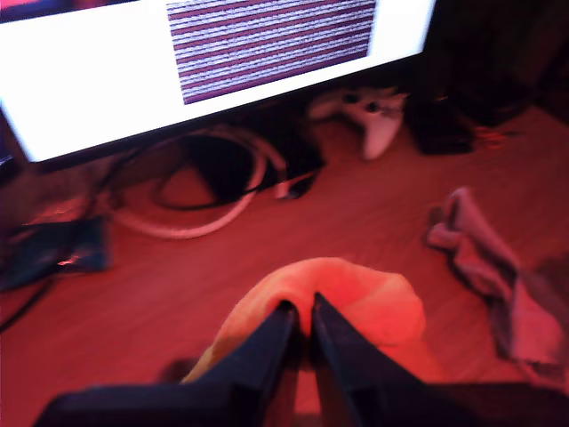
At what distance from the camera does the white game controller at pixel (373, 116) appear?
Answer:
0.574 meters
Camera-to-bright orange sock at pixel (369, 303) range?
Answer:
0.146 meters
What is the depth value of the point at (317, 220)?
Answer:
0.523 meters
Which is farther out, the point at (148, 216) or the point at (316, 144)?
Answer:
The point at (316, 144)
Is the distance from the camera to the point at (4, 391) smaller than the distance from the camera to the point at (468, 166)? Write 1 for yes and 0 for no.
Answer:
1
Check: the point at (76, 289) nearer than 0.17 meters to camera? Write 1 for yes and 0 for no.
Answer:
0
Find the depth of the point at (393, 318).
Answer:
0.146 meters
